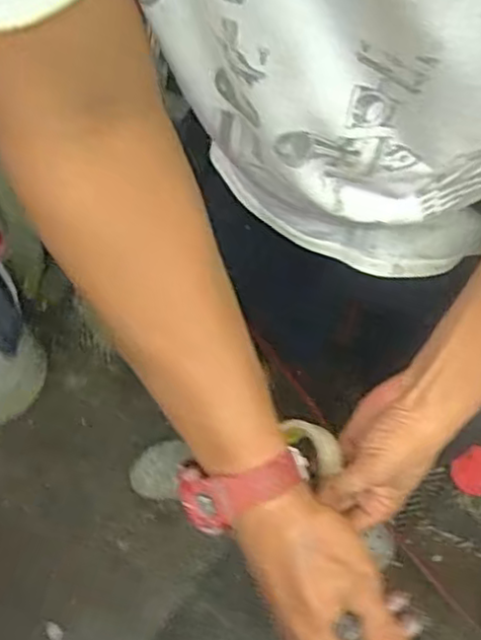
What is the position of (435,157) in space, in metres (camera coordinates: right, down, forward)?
(0.110, -0.087, 0.380)

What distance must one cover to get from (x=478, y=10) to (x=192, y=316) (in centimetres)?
19.3

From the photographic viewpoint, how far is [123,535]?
1.281m

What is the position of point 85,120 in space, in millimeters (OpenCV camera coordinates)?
(-69, -87, 336)

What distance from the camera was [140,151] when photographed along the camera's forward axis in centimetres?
35.3

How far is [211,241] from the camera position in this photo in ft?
1.255

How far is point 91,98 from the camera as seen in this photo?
0.336 metres

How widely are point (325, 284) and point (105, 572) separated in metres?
0.741

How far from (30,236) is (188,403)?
1.195 meters

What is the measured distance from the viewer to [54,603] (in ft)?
4.049

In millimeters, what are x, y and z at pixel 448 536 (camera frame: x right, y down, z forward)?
(411, 430, 1221)

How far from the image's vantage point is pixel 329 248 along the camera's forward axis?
2.030ft

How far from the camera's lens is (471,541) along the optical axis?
3.967 ft

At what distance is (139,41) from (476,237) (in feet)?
1.037

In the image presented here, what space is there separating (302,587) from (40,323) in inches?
48.38

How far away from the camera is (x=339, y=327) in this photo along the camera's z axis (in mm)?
907

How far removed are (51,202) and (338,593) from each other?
0.256 meters

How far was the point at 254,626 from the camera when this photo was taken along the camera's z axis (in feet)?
3.795
